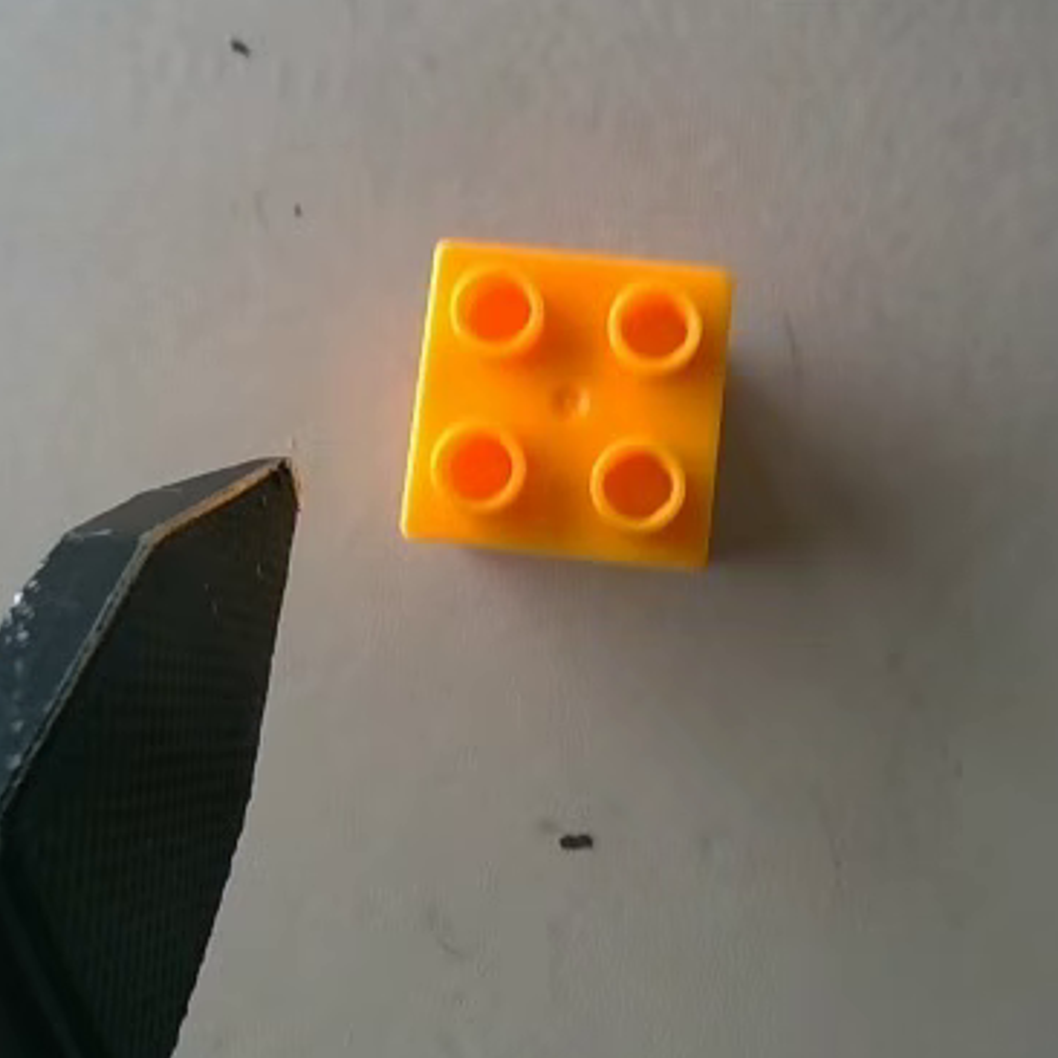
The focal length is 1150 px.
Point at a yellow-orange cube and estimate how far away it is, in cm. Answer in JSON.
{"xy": [570, 365], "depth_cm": 10.6}
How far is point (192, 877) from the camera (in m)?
0.075
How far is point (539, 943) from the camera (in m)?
0.126
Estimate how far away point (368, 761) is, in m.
0.126
